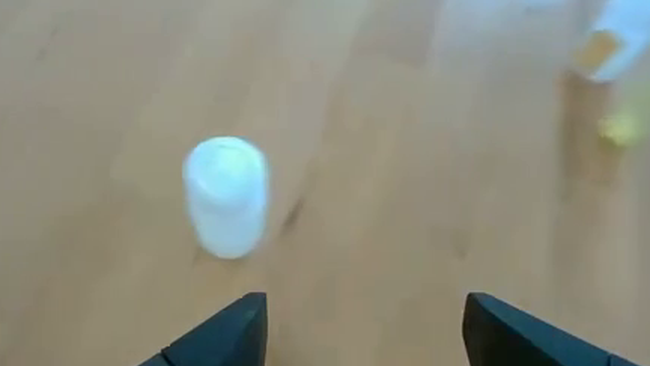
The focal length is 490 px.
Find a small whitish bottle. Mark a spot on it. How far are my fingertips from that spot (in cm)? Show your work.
Where the fingertips would meet: at (364, 321), depth: about 11.0 cm
Small whitish bottle: at (226, 164), depth: about 18.5 cm
Forward = object depth - fingertip depth = 18.5 - 11.0 = 7.5 cm
Right of the fingertips: about -4.5 cm
Down from the fingertips: about -4.6 cm
Total distance = sqrt(forward^2 + right^2 + down^2) = sqrt(7.5^2 + (-4.5)^2 + (-4.6)^2) = 9.9 cm
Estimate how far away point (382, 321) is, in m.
0.239
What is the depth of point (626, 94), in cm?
32.0
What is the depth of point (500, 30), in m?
0.325
